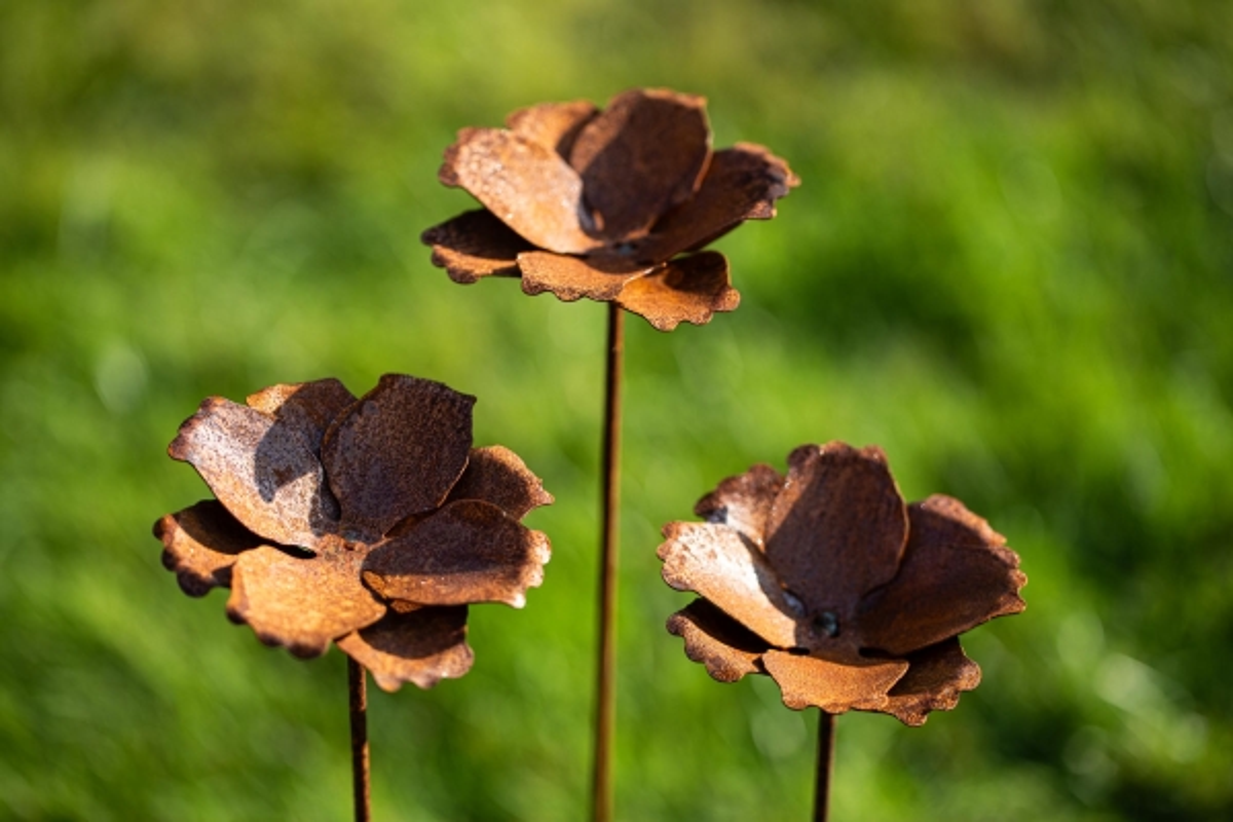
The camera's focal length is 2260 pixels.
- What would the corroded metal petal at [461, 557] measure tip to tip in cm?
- Roughly 5 cm.
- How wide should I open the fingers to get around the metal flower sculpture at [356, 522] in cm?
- Roughly 10 cm.
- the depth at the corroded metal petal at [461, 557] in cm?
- Roughly 55 cm.
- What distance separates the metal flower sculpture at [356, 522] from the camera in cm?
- Roughly 58 cm.
